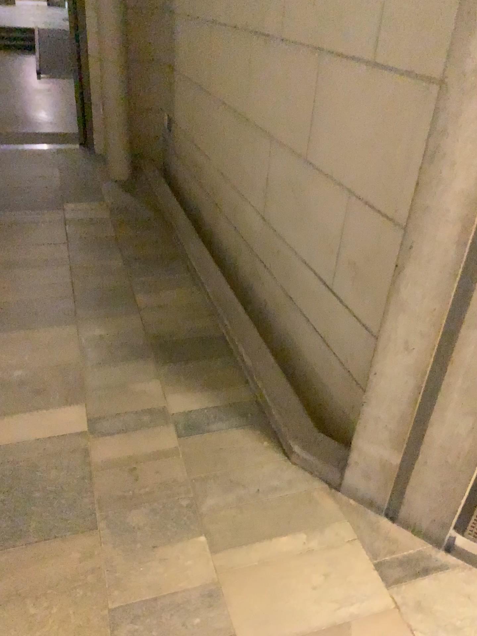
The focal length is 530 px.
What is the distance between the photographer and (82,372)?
2205 mm

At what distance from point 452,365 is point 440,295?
0.20 metres

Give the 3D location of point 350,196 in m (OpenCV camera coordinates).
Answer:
(0.39, -0.40, 1.83)

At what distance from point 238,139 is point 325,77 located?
1030 millimetres

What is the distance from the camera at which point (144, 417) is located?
2.00 metres

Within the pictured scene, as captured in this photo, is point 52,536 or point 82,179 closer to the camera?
point 52,536

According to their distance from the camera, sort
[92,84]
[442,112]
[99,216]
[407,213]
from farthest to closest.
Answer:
[92,84], [99,216], [407,213], [442,112]

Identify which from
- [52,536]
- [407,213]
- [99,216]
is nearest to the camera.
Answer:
[407,213]

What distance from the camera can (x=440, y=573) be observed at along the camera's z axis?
5.02 ft

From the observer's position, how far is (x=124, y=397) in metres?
2.09

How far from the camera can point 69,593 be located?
140 centimetres

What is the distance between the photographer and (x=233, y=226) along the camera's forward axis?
312 cm

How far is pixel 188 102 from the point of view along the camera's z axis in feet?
12.6

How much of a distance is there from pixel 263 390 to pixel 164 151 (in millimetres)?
3153

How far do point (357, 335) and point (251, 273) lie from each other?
45.7 inches

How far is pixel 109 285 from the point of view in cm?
285

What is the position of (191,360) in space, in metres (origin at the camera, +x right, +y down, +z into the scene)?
(-0.20, 0.22, 2.33)

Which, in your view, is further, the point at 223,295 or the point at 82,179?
the point at 82,179

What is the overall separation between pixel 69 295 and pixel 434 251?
79.2 inches

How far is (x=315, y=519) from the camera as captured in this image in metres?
1.66

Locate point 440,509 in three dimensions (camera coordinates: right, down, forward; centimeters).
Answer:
(59, 58, 155)

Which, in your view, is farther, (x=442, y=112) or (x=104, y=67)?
(x=104, y=67)

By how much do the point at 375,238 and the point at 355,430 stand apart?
2.02 ft
